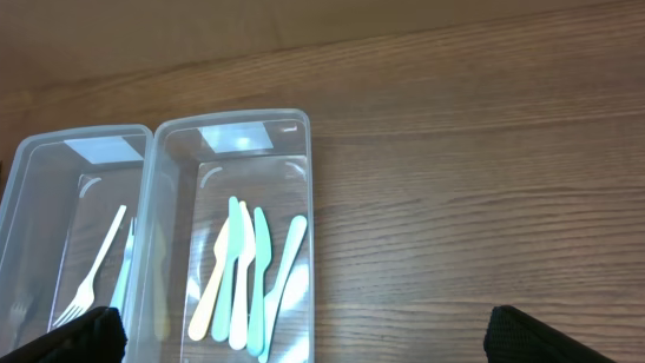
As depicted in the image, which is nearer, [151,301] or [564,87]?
[151,301]

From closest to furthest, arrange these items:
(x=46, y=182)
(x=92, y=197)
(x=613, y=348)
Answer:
(x=613, y=348) < (x=46, y=182) < (x=92, y=197)

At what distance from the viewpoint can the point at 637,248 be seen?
434mm

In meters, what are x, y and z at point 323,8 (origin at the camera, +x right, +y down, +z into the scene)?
(0.001, -0.236, 0.522)

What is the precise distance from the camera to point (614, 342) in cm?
40.4

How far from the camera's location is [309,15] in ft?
1.744

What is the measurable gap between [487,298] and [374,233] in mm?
141

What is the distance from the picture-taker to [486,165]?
48.7 cm

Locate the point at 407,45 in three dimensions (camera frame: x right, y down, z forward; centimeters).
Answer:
(12.4, -19.9, 56.7)

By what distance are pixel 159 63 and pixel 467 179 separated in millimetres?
491

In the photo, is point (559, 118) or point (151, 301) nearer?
point (151, 301)

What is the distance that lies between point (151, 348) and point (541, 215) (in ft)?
1.559

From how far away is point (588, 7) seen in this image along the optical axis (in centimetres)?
55.6

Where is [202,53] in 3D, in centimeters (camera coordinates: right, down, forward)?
(-18.7, -19.9, 58.5)

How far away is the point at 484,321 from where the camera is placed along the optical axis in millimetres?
422

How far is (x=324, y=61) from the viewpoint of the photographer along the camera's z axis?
1.883 ft

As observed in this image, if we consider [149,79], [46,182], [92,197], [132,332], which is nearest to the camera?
[132,332]

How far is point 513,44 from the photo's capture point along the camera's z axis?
0.547 metres

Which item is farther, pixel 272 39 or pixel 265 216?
pixel 272 39

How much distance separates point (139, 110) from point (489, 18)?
0.541 metres

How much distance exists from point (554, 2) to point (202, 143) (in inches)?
20.42

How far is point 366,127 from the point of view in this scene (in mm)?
524

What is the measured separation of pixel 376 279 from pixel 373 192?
108 millimetres
